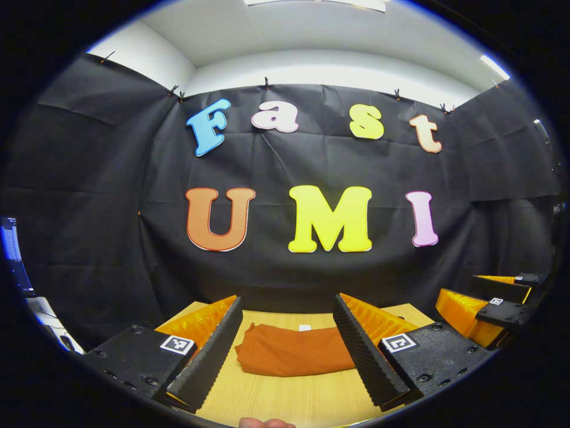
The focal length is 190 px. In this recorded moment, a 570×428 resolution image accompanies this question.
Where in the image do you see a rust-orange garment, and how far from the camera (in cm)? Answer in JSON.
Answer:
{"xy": [292, 358], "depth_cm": 29.7}

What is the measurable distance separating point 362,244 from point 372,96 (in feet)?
1.788

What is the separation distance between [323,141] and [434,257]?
0.507 meters

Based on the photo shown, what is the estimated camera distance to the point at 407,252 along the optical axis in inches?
17.30

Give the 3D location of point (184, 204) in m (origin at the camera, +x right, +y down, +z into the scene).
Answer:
(-0.285, -0.030, 0.483)

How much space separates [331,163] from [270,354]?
1.796 ft

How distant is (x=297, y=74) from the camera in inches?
19.22

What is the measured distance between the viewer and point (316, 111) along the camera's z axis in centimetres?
48.5

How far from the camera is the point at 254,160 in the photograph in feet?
1.552

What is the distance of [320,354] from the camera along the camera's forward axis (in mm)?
305

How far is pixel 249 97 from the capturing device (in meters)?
0.496

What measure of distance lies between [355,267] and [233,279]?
31.8 cm

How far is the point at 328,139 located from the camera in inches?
18.52

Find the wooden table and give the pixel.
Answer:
[292,398]

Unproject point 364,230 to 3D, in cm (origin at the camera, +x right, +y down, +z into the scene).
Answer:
(20.1, 4.6, 44.8)

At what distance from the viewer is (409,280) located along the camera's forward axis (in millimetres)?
438
